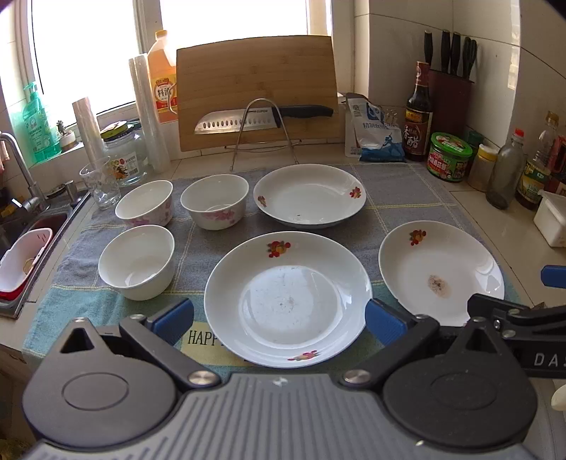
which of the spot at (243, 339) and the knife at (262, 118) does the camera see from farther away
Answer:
the knife at (262, 118)
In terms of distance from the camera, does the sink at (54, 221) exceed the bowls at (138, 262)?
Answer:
yes
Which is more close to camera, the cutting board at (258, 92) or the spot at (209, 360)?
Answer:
the spot at (209, 360)
